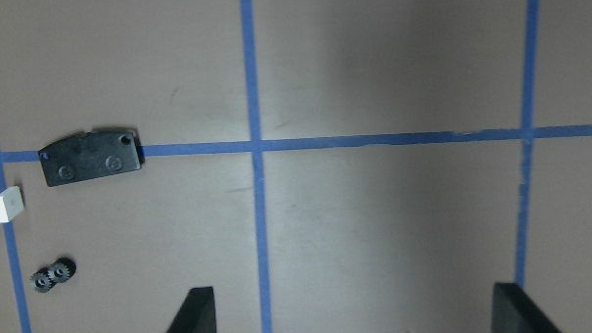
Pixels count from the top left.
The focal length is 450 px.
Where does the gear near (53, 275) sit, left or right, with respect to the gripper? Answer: left
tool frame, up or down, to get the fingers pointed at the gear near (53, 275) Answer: down
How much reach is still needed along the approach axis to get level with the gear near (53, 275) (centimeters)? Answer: 23.5
